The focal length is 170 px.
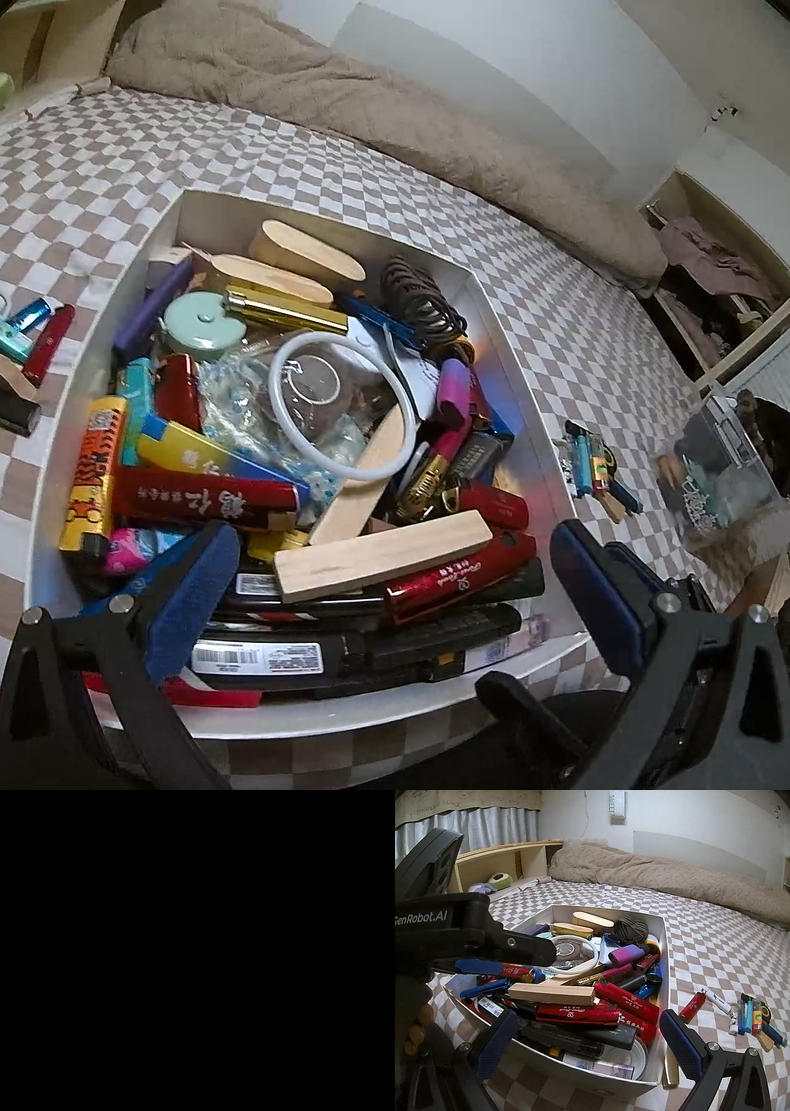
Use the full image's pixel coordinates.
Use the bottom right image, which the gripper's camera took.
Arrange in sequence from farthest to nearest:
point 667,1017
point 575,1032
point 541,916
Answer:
point 541,916, point 575,1032, point 667,1017

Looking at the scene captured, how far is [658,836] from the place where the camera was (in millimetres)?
979

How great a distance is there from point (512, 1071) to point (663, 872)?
1.133 meters

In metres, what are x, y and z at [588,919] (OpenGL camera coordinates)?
(-0.008, 0.062, -0.339)

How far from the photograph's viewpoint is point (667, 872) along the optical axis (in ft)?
2.937

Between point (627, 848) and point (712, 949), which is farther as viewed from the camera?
point (627, 848)

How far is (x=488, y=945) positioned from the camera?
0.068 meters

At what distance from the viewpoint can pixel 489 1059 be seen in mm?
61

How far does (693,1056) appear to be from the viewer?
0.060 m

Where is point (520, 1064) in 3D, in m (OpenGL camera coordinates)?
(-0.102, -0.160, -0.180)

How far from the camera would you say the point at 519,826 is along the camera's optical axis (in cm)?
102.5

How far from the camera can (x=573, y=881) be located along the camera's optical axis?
1054 mm

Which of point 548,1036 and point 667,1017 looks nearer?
point 667,1017

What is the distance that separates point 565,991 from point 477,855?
2.791 ft

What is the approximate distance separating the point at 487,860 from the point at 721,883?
1.467 meters

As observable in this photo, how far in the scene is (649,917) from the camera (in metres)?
0.329

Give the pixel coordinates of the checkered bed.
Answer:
(724, 951)

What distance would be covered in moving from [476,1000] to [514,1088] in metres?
0.129
